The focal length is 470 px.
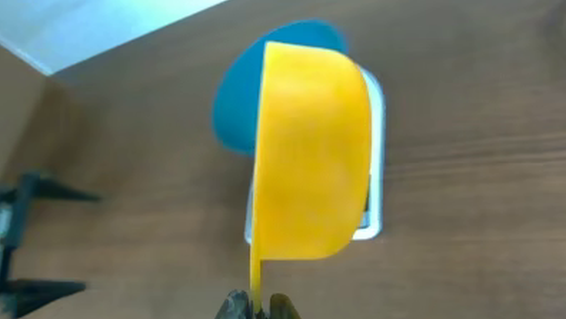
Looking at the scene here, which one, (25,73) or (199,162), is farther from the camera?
(25,73)

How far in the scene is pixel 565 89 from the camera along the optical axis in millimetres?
431

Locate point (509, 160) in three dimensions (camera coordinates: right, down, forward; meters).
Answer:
(0.204, 0.001, 0.426)

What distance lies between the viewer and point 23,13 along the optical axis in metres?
0.964

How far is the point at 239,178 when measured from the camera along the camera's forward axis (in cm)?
59.8

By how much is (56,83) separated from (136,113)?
409mm

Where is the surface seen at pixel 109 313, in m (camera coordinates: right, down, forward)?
(-0.226, 0.200, 0.598)

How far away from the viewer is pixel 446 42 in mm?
532

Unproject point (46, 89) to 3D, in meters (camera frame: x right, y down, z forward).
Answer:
(-0.579, -0.172, 1.105)

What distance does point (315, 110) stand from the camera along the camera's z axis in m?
0.110

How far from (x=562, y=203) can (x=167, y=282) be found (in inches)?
16.96

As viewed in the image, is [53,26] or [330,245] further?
[53,26]

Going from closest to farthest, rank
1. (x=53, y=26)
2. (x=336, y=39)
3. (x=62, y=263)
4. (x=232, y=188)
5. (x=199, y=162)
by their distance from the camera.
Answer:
(x=336, y=39) → (x=232, y=188) → (x=199, y=162) → (x=62, y=263) → (x=53, y=26)

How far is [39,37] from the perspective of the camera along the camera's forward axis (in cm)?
102.9

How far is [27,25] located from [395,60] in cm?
84.6

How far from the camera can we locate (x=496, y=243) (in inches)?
15.64

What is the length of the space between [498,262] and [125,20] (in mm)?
835

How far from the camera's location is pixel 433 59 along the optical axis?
528 mm

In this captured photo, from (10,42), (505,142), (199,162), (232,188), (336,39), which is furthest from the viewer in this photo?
(10,42)

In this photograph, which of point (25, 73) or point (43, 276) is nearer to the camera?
point (43, 276)

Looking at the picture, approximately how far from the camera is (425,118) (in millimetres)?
496

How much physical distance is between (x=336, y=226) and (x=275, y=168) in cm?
2.2

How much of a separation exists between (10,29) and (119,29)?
27.2 centimetres
